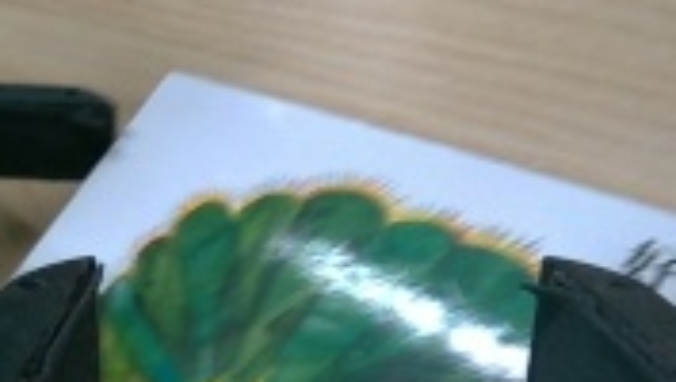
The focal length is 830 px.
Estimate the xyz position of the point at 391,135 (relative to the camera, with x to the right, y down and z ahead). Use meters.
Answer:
(0.011, -0.011, 0.181)

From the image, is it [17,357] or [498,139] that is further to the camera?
[498,139]

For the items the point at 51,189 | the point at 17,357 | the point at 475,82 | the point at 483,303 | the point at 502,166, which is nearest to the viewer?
the point at 17,357

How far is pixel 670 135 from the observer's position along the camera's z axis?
0.520ft

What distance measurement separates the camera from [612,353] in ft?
0.278

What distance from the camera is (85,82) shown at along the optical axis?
0.854 feet

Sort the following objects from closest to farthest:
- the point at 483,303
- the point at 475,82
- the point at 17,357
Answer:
the point at 17,357 < the point at 483,303 < the point at 475,82

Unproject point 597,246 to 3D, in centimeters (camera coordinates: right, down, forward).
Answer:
(4.4, 1.0, 14.8)

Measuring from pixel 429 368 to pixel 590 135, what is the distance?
57 mm

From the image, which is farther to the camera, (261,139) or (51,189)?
(51,189)

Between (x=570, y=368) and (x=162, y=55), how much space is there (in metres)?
0.183

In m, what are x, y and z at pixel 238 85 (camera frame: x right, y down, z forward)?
(-0.027, -0.028, 0.223)

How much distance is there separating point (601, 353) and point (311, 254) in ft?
0.278

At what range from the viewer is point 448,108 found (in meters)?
0.186

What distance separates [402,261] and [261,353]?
0.104 feet

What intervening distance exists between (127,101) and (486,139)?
11.5 cm

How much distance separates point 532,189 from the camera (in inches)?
6.31

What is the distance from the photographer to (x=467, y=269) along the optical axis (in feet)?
0.496

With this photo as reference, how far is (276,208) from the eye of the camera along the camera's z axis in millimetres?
176

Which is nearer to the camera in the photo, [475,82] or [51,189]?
[475,82]

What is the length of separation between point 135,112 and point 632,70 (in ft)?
0.438

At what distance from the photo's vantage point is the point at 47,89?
0.668 ft

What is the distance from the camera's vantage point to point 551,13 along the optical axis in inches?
7.44
